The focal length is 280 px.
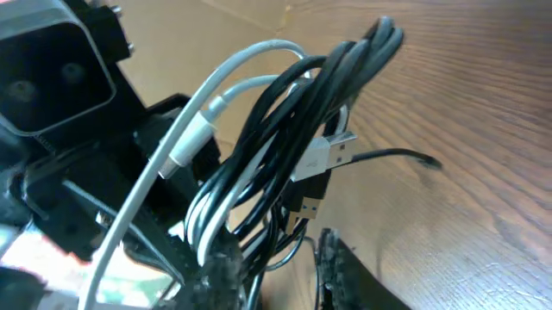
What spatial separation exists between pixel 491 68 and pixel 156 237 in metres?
0.31

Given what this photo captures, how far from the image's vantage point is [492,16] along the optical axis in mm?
266

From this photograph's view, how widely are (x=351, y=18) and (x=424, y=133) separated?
0.29 metres

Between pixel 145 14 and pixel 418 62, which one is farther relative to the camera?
pixel 145 14

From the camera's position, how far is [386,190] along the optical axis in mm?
336

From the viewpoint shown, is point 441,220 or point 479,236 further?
point 441,220

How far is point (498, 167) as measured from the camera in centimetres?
23.3

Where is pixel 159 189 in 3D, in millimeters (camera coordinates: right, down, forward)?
(-52, 16, 127)

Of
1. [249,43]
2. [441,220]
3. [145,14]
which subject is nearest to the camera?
[441,220]

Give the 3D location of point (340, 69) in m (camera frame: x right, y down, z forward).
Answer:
(0.020, -0.026, 0.085)

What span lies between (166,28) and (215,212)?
81.5 cm

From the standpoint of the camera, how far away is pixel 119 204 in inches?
4.61

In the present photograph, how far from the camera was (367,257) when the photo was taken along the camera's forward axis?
340 millimetres

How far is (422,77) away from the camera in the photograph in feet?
1.07

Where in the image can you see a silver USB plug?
[332, 155]

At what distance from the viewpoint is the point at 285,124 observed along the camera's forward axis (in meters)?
0.08

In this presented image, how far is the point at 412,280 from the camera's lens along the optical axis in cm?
27.9

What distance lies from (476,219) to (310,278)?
0.875 ft
